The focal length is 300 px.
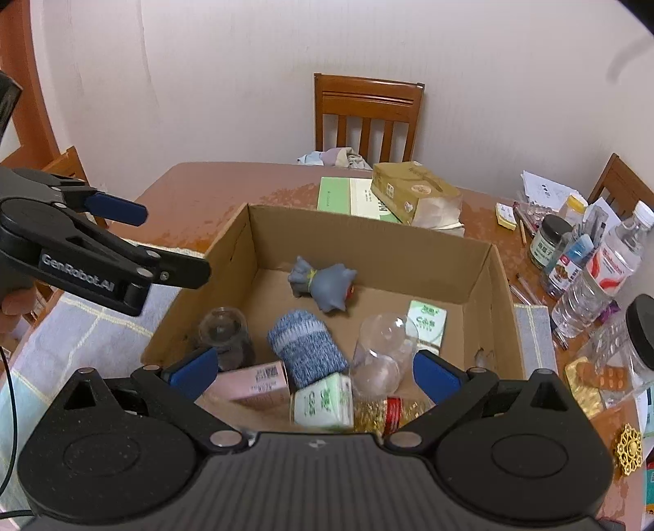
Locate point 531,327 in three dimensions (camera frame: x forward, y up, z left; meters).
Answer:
(0.339, -0.064, -0.297)

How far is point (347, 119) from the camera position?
100.4cm

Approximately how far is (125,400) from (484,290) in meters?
0.336

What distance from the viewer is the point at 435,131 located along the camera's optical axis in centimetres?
99.7

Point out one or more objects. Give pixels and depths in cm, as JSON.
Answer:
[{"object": "roll", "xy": [305, 347], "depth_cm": 28.9}]

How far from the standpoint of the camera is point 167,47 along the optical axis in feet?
2.899

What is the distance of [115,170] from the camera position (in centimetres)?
141.2

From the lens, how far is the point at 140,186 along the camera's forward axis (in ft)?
4.821

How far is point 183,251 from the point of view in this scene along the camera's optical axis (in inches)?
17.66

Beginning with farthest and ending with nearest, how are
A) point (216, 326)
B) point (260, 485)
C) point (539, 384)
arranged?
point (216, 326) → point (539, 384) → point (260, 485)

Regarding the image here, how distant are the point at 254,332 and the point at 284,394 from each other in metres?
0.103

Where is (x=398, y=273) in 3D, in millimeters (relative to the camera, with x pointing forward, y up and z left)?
(357, 9, -99)

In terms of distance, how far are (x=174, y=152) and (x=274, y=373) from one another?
1396 millimetres

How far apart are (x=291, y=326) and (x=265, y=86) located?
1075 millimetres

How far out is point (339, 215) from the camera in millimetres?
321

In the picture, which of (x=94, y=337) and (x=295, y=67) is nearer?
(x=94, y=337)

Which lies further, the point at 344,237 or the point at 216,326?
the point at 344,237

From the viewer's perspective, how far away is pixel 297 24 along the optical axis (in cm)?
79.6
